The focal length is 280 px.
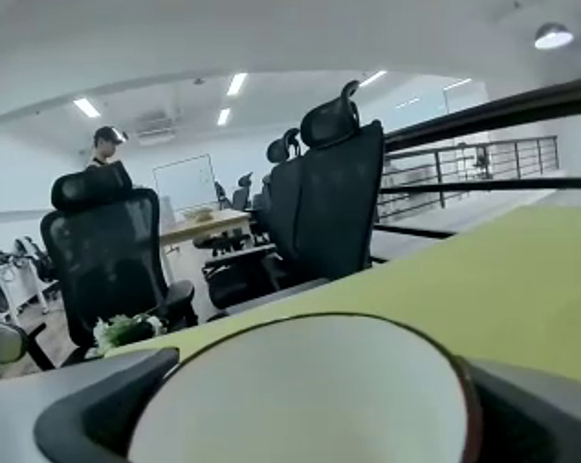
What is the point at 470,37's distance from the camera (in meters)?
3.380

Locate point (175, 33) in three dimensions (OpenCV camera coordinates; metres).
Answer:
(-1.160, -1.938, 2.274)

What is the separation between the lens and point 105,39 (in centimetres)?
206.1

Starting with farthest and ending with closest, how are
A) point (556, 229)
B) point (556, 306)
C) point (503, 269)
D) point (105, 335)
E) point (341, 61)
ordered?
1. point (341, 61)
2. point (105, 335)
3. point (556, 229)
4. point (503, 269)
5. point (556, 306)

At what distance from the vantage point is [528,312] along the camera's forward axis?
0.182 metres

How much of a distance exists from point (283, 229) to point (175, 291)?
0.671 meters

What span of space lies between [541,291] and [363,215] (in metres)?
0.500

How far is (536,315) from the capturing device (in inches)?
6.86

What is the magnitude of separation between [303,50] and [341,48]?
516mm

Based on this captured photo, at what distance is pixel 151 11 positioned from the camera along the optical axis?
7.063 feet

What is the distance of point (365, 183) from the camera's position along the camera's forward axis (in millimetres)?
678

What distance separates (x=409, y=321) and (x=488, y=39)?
567.7 centimetres

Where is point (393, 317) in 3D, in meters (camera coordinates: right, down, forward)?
(0.095, 0.081, 0.242)

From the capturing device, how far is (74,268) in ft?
3.156

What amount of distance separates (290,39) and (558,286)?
3292 millimetres

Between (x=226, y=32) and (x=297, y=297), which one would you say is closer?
(x=297, y=297)

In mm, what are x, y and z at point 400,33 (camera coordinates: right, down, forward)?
(1459, -2673, 3070)

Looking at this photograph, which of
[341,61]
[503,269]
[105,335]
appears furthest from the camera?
[341,61]

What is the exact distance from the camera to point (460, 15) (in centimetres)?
321.7

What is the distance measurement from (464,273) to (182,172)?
5.058 m

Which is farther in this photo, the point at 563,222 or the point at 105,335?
the point at 105,335

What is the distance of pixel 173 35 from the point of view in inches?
89.39
